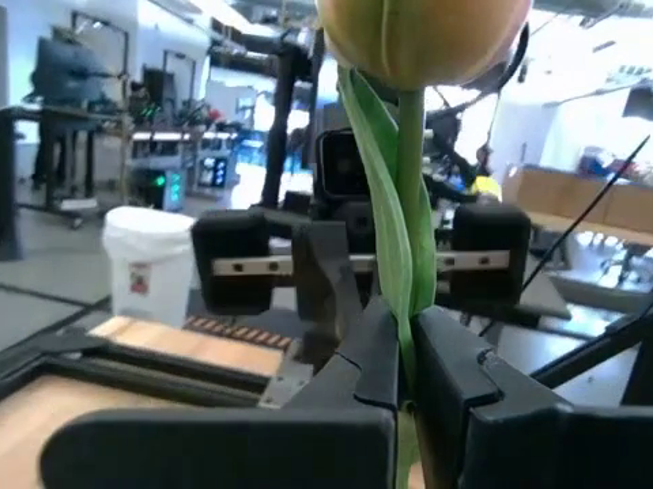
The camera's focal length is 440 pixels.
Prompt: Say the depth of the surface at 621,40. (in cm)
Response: 375.2 cm

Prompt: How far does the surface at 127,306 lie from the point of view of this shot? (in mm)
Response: 2623 mm

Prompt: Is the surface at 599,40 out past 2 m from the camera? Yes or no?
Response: Yes

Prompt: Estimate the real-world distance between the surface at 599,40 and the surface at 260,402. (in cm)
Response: 467.7 cm

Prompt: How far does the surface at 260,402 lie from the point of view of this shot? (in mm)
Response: 575 mm

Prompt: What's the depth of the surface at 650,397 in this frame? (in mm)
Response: 476 mm

